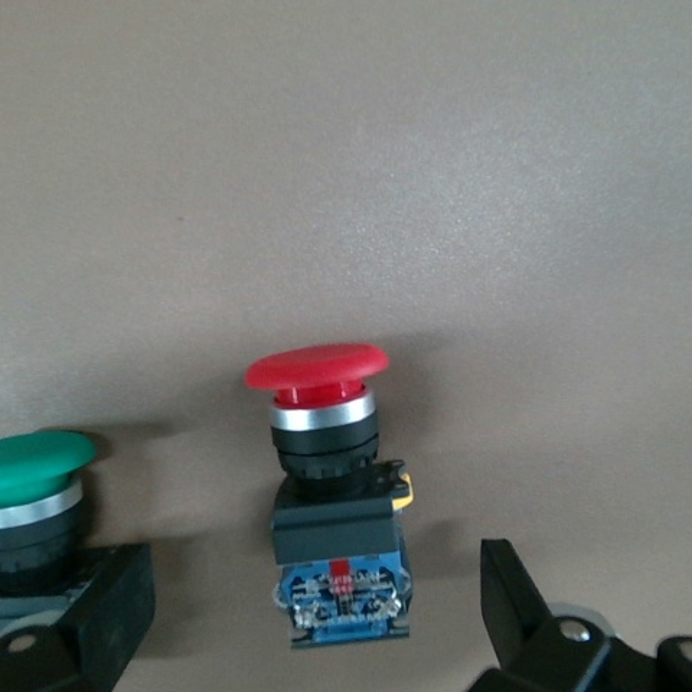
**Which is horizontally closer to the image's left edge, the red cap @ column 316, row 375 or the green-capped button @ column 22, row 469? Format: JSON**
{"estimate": "the green-capped button"}

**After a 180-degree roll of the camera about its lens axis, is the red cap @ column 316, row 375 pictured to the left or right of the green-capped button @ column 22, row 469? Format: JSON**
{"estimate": "left"}

